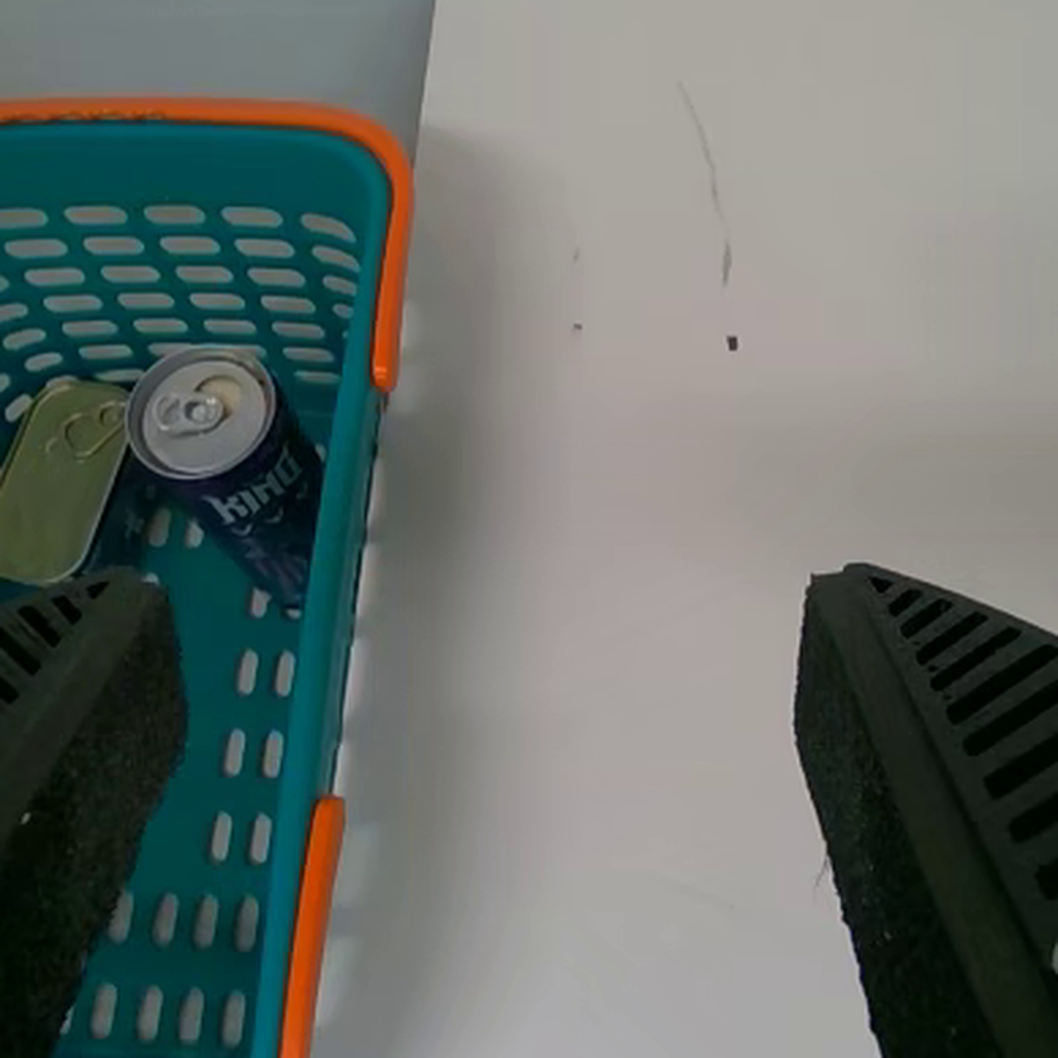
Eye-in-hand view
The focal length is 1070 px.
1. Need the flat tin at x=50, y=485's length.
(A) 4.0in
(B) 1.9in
A
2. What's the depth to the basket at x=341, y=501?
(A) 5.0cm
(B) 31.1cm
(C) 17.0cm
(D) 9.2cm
B
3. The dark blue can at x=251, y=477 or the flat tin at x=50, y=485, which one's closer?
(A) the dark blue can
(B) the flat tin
A
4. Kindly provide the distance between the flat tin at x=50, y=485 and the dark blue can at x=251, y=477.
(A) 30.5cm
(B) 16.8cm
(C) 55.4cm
B
